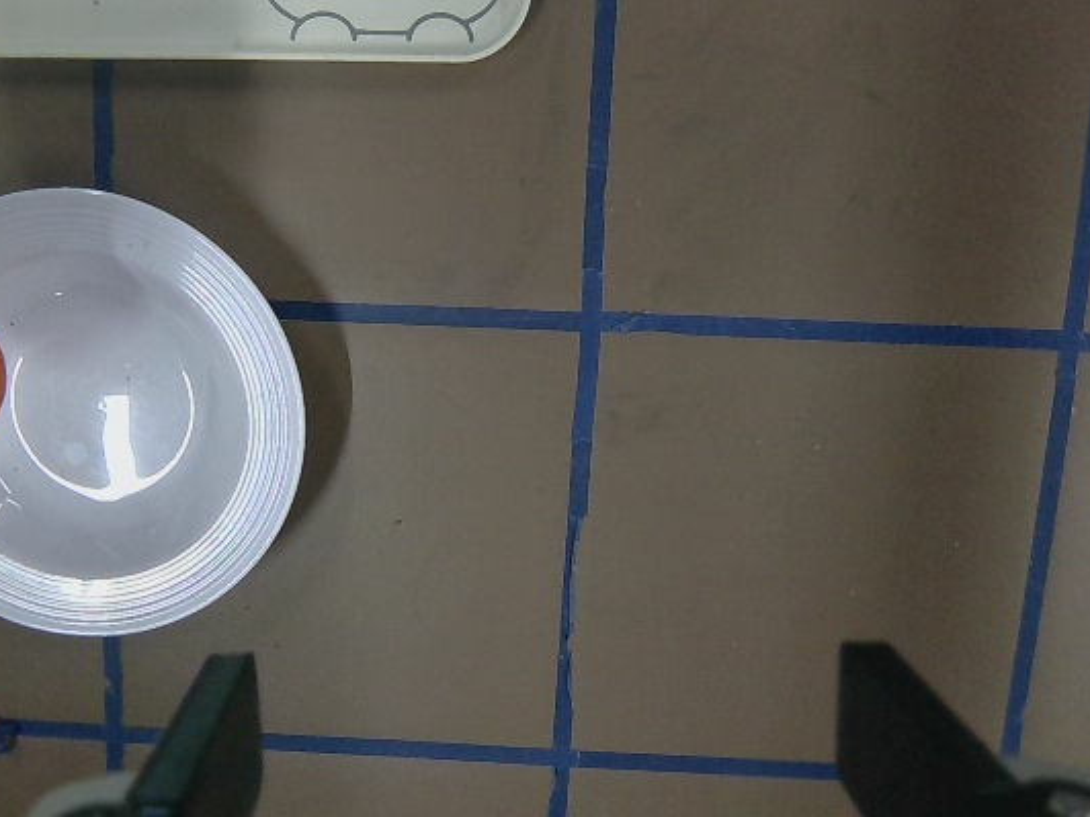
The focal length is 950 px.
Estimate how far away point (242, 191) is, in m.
0.473
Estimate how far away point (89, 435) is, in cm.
49.0
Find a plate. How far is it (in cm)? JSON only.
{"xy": [128, 484], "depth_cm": 49.3}
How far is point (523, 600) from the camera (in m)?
0.503
